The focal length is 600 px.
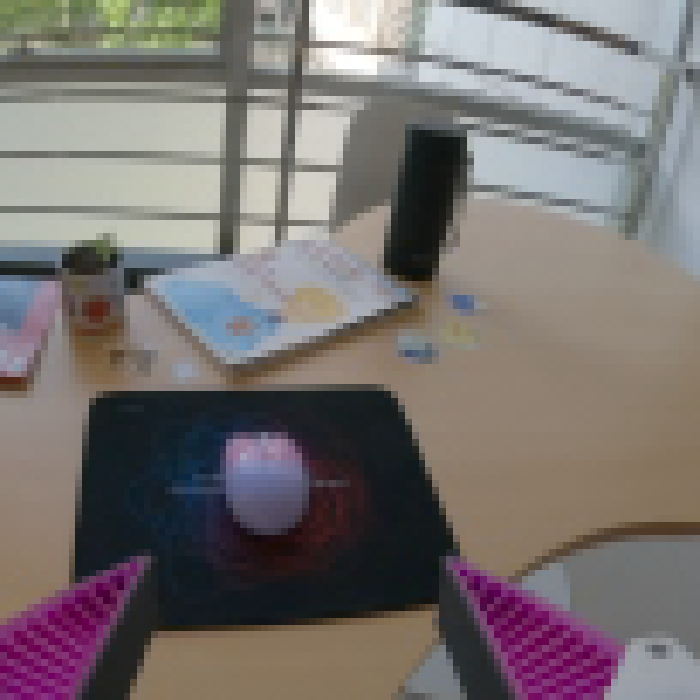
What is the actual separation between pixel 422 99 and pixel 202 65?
0.719 meters

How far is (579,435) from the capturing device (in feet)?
2.000

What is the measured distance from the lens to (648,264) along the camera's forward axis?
1.058 meters

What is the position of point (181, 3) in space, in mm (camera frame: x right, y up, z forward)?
(-494, 1070, 1574)

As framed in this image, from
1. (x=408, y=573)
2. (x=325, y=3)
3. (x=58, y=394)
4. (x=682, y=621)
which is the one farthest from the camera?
(x=325, y=3)

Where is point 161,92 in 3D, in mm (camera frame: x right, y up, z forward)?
(-581, 816, 1707)

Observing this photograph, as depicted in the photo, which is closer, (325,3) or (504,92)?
(325,3)

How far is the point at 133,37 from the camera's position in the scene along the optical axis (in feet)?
5.295

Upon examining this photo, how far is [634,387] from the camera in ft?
2.303

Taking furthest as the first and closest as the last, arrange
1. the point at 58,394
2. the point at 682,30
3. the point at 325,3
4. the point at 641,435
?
the point at 682,30 → the point at 325,3 → the point at 641,435 → the point at 58,394

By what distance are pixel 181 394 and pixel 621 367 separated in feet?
1.796

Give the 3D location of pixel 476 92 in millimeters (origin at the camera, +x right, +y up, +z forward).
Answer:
(443, 864, 1872)

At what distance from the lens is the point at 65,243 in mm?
1974

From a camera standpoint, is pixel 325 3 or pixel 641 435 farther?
pixel 325 3

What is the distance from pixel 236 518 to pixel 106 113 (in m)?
1.700

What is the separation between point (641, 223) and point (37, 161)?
2226mm

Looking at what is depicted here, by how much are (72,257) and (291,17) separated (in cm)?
133.3

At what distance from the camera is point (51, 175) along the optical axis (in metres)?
1.807

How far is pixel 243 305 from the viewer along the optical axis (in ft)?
2.258

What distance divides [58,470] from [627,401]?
624 millimetres

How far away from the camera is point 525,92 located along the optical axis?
1924mm

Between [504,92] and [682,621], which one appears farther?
[504,92]

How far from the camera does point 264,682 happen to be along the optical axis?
35.1cm
